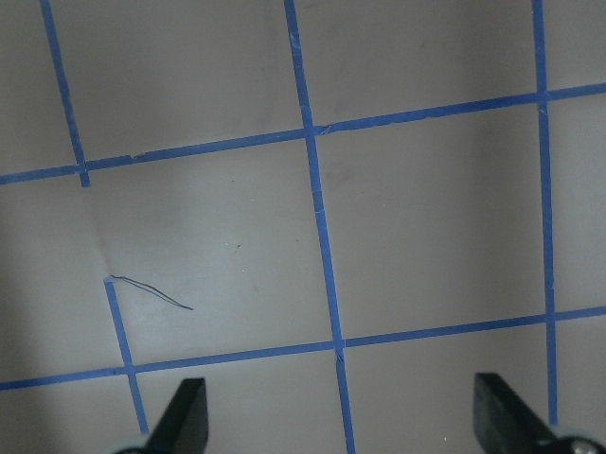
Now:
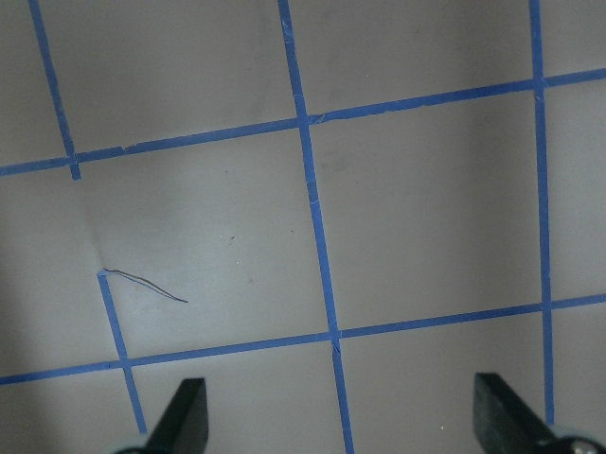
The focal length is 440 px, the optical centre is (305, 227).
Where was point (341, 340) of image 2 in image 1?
[345, 349]
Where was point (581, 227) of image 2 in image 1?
[585, 239]
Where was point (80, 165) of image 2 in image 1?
[90, 172]
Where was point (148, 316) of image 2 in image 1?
[153, 323]
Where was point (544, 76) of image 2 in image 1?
[548, 89]
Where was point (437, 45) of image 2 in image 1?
[443, 59]
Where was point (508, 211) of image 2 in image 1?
[512, 222]
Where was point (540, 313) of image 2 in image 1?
[544, 324]
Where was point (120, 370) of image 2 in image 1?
[125, 376]
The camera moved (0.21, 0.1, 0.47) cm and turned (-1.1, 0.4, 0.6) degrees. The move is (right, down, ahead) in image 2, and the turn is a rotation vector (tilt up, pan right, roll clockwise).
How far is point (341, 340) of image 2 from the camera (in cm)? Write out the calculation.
Match in image 1: (345, 349)
Lens distortion: small
With the camera's turn undone = (345, 349) rotated by (1.1, -0.4, -0.6) degrees = (343, 339)
Shift in x = 343 - 341 = 2 px, too small to triangulate
Depth by eye ≈ 50.3 cm
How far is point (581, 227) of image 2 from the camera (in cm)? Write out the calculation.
Match in image 1: (585, 239)
Lens distortion: small
With the camera's turn undone = (585, 239) rotated by (1.1, -0.4, -0.6) degrees = (581, 228)
Shift in y = 228 - 227 = 1 px, too small to triangulate
Depth by eye ≈ 47.0 cm
